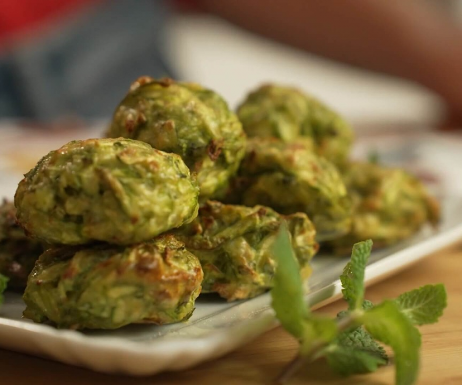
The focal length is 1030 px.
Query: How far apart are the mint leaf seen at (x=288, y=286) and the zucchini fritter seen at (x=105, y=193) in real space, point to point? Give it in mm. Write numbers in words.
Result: sixty-seven millimetres
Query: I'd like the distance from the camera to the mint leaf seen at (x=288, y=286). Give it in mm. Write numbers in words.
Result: three hundred twenty-four millimetres
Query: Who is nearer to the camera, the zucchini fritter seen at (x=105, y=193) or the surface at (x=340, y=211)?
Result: the zucchini fritter seen at (x=105, y=193)
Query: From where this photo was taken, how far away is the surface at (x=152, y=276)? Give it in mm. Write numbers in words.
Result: three hundred thirty-seven millimetres
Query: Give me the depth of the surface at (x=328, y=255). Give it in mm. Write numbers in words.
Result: four hundred eighty millimetres
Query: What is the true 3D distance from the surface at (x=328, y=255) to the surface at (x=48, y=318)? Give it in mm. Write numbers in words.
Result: one hundred sixty-eight millimetres
